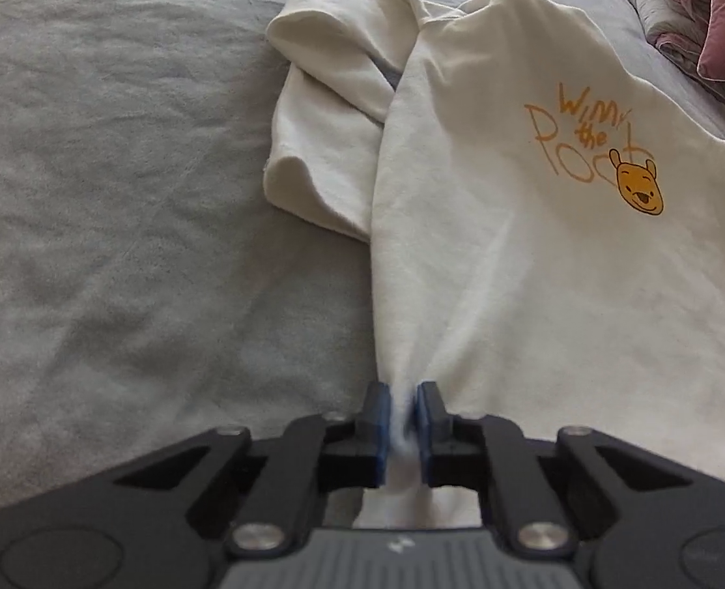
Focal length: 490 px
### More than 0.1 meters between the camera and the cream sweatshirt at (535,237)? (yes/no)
Yes

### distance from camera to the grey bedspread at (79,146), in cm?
Somewhere near 17.9 centimeters.

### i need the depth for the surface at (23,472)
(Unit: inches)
4.3 inches, roughly.

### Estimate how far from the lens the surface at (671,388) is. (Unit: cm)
That's 21.6 centimeters.

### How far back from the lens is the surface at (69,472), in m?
0.116 meters, roughly.

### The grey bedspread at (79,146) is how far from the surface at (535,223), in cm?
approx 22.4 centimeters

